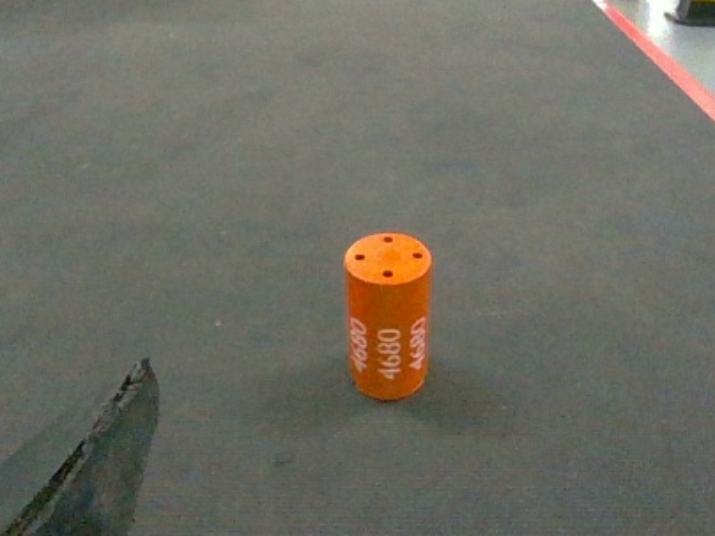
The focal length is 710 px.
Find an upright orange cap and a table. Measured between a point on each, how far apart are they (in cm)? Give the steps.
Upright orange cap: at (388, 315), depth: about 34.8 cm
Table: at (335, 107), depth: about 75.5 cm
Difference in the image plane: about 16.0 cm
Depth difference = 75.5 - 34.8 = 40.7 cm
Total distance = sqrt(difference in the image plane^2 + depth difference^2) = sqrt(16.0^2 + 40.7^2) = 43.7 cm
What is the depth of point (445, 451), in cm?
34.3
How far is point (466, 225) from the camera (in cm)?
53.7
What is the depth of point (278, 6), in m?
1.122
